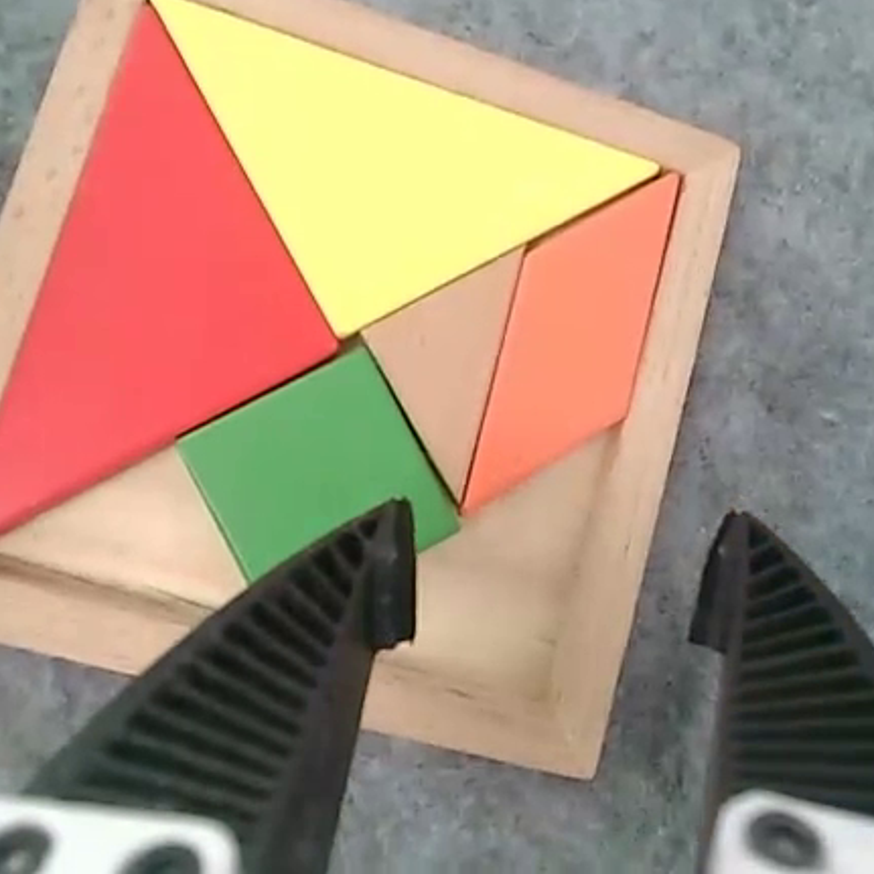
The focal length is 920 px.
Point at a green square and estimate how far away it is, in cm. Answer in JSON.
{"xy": [319, 449], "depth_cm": 16.0}
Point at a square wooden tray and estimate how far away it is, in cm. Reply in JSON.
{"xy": [510, 672], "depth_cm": 16.7}
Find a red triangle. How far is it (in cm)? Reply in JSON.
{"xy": [175, 311], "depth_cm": 16.3}
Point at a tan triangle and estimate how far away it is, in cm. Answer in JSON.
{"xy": [437, 347], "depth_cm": 16.7}
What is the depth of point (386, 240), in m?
0.169
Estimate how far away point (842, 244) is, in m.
0.190
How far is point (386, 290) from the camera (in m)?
0.168
